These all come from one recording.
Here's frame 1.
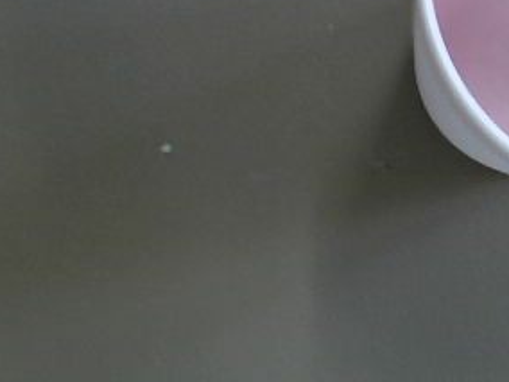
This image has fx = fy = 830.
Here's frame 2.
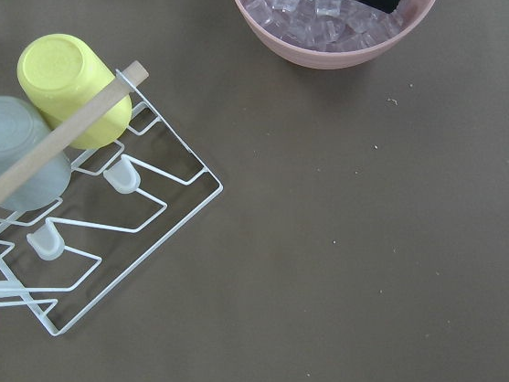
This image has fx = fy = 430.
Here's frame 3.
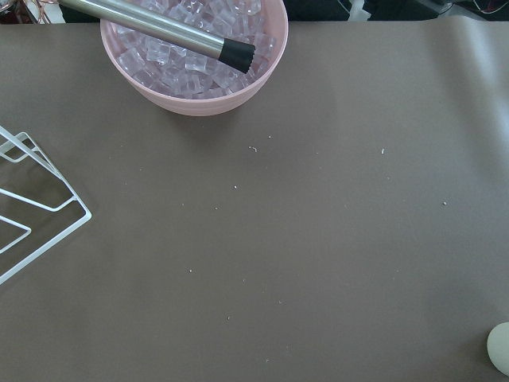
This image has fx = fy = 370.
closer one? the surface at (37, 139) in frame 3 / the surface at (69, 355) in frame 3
The surface at (69, 355) in frame 3
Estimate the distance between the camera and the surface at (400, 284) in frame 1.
21.3cm
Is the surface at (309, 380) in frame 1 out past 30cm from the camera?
No
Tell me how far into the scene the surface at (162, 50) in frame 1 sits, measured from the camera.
22.0cm
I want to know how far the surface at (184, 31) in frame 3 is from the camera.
38.8cm
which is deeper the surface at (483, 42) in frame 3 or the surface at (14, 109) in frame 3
The surface at (483, 42) in frame 3
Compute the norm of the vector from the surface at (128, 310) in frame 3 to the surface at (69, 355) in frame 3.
7.1cm
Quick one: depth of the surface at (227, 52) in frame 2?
47.5cm
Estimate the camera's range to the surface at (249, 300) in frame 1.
21.6cm
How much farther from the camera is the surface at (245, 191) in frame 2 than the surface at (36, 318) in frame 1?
22.6cm
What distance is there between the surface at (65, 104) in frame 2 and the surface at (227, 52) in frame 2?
21.7cm
